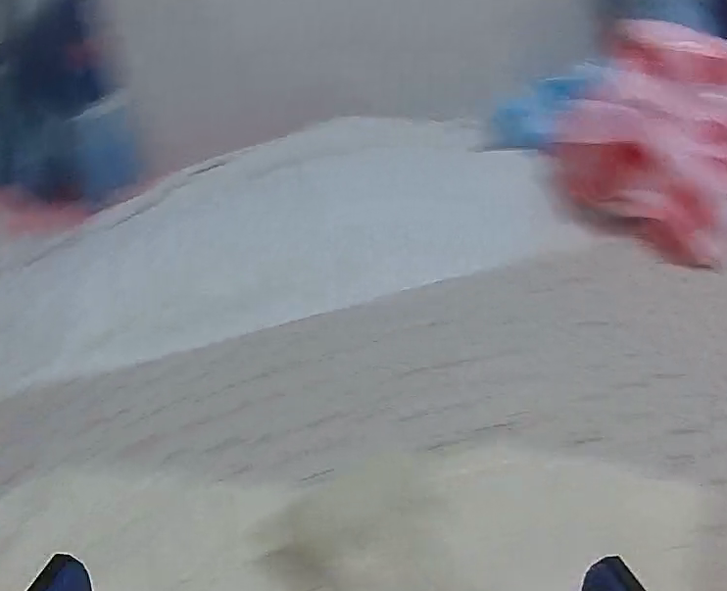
The spot at pixel <301, 551> and the spot at pixel <434, 292> differ in depth, and the closer of them is the spot at pixel <301, 551>.
Seen from the camera, of the spot at pixel <133, 115> and the spot at pixel <184, 318> the further one is the spot at pixel <133, 115>.
From the lens, the spot at pixel <237, 188> is about 833 millimeters away.
